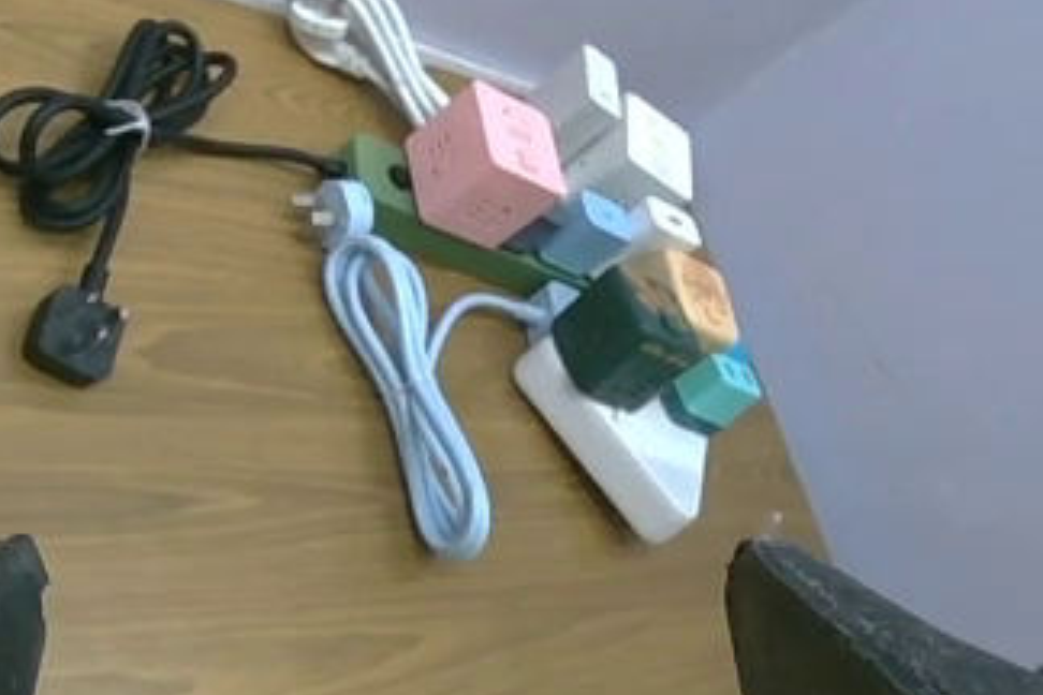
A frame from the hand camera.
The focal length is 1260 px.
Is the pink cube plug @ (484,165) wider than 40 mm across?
Yes
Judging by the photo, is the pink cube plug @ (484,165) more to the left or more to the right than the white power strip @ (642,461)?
Left
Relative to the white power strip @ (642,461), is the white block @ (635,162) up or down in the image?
Up
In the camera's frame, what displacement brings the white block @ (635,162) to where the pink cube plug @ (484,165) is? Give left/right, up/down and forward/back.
Left by 97 mm, down by 24 mm, back by 105 mm
